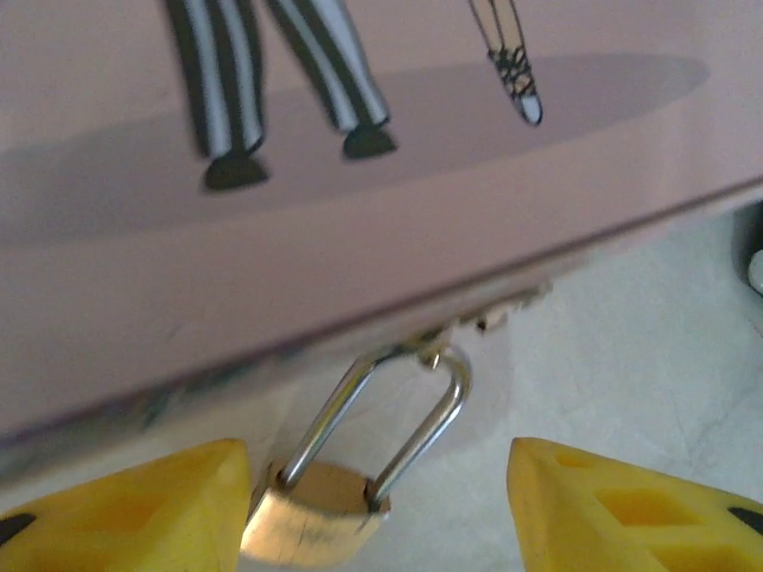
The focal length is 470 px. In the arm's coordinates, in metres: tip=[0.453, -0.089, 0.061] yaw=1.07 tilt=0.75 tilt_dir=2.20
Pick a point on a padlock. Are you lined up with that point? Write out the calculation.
Padlock: pixel (316, 511)
Going straight down, the gripper lands at: (327, 443)
Gap right in the picture ≈ -0.009 m
Gap up in the picture ≈ -0.012 m
Picture right, in the arm's axes = (cos(yaw), sin(yaw)) = (cos(1.07), sin(1.07)) = (0.480, 0.877)
Picture up, in the arm's axes = (-sin(yaw), cos(yaw)) = (-0.877, 0.480)
Move = gap right * picture right + gap up * picture up = -0.009 * (0.480, 0.877) + (-0.012) * (-0.877, 0.480) = (0.006, -0.014) m
Target = tip + move = (0.453, -0.089) + (0.006, -0.014) = (0.459, -0.103) m
Length of the move = sqrt(0.006^2 + (-0.014)^2) = 0.015 m
Lined up (within 0.02 m)? 0.015 < 0.02, so yes
